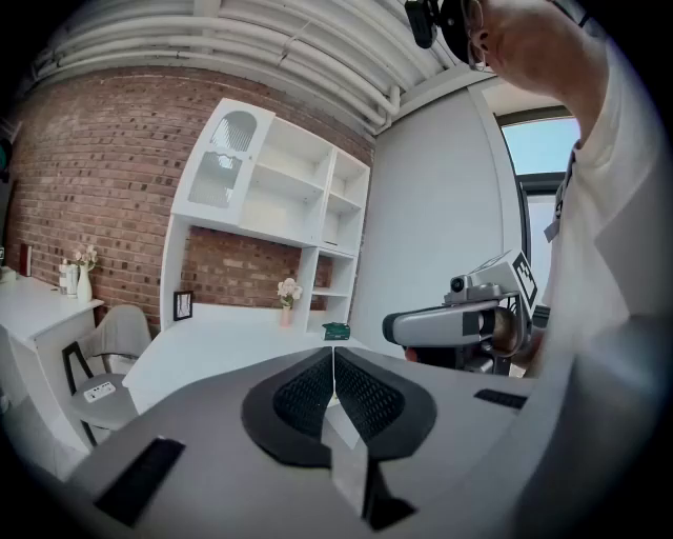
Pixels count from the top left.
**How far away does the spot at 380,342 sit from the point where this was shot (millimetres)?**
1081 millimetres

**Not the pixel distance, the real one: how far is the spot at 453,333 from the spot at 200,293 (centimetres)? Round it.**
111 centimetres

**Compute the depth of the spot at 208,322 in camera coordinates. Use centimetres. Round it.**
71 centimetres

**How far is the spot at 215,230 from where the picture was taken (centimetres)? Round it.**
79 centimetres

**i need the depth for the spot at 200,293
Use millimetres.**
769 millimetres

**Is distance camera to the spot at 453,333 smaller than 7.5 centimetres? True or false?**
False

